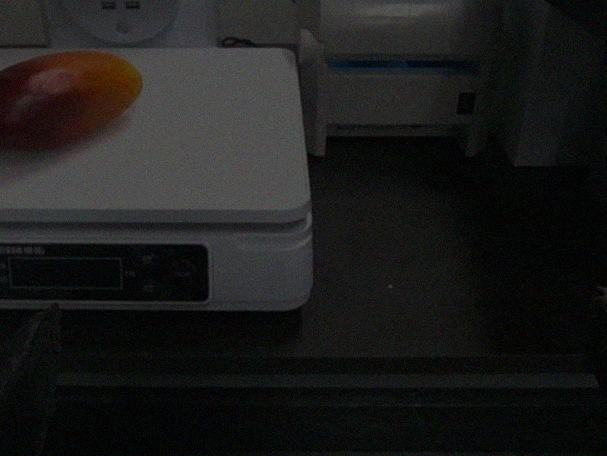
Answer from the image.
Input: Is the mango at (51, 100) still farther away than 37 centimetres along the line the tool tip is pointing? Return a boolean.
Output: False
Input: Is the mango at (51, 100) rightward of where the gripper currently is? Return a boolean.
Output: False
